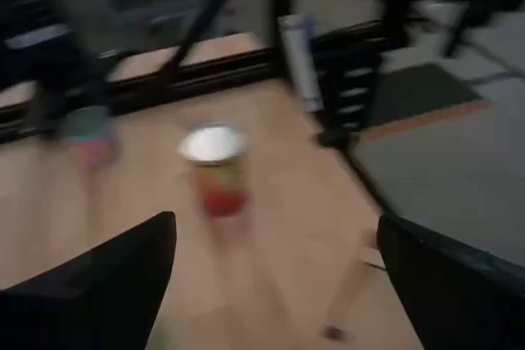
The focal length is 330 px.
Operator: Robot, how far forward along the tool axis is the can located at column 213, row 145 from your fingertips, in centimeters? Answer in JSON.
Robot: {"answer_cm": 23.2}
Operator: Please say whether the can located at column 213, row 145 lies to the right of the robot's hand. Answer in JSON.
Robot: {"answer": false}
